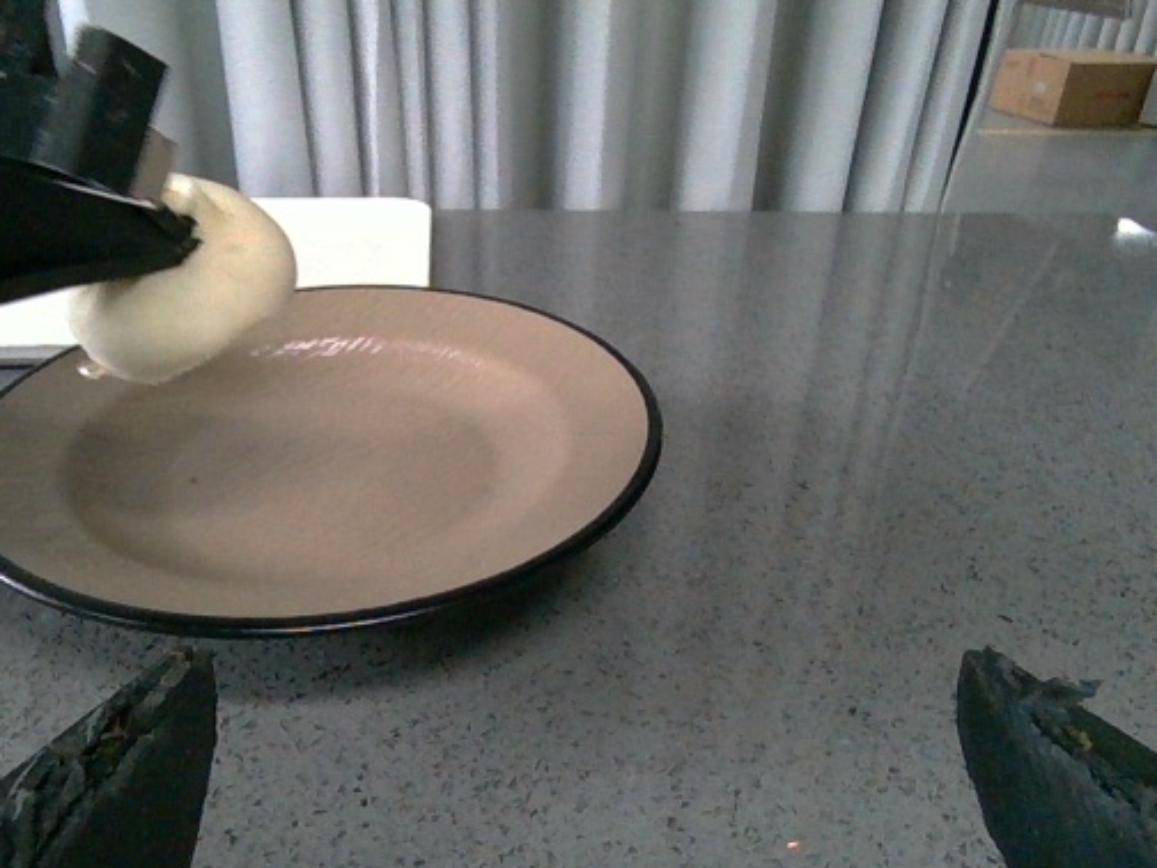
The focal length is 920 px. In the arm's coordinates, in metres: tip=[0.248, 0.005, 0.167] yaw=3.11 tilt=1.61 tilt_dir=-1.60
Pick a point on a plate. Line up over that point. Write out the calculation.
Plate: at (395, 448)
Spot straight below the gripper: below the picture
Offset right in the picture ≈ -0.048 m
Offset up in the picture ≈ 0.227 m
Picture right, in the arm's axes = (cos(yaw), sin(yaw)) = (cos(3.11), sin(3.11)) = (-1.000, 0.032)
Picture up, in the arm's axes = (-sin(yaw), cos(yaw)) = (-0.032, -1.000)
Move = offset right × picture right + offset up × picture up = -0.048 × (-1.000, 0.032) + 0.227 × (-0.032, -1.000) = (0.041, -0.229) m
Target = tip + move = (0.248, 0.005) + (0.041, -0.229) = (0.289, -0.224) m
Length of the move = √(0.041² + (-0.229)²) = 0.233 m
Lined up before the move (within 0.02 m)? 0.233 ≥ 0.02, so no
